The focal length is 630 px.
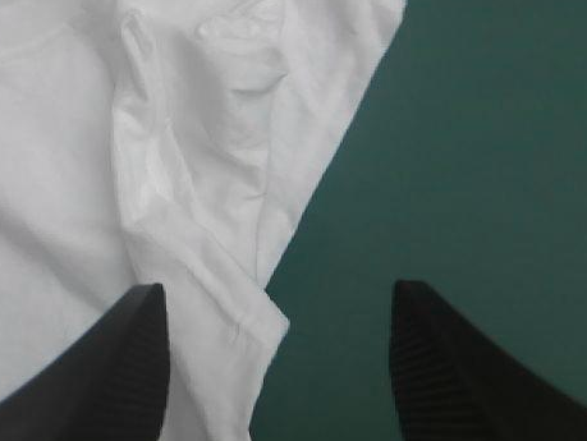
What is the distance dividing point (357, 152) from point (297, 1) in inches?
3.12

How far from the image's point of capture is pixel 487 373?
0.088 m

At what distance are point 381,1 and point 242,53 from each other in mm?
73

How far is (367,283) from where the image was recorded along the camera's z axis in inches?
12.38

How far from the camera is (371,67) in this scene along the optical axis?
0.306 m

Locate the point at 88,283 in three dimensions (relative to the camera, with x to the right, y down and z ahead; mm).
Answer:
(-95, 29, 294)

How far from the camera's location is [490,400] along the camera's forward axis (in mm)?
82

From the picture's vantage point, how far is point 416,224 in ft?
1.033

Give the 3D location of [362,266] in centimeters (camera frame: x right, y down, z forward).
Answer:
(3.4, 2.2, 31.4)

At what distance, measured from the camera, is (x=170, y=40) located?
0.294 metres

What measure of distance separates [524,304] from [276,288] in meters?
0.123

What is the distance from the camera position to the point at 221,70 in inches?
11.68

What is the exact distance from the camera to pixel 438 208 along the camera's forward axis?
0.315m

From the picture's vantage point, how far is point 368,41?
0.305 meters

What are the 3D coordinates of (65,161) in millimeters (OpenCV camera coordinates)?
(-105, -27, 287)

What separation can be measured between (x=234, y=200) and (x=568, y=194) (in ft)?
0.544

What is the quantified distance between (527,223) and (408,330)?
231 mm
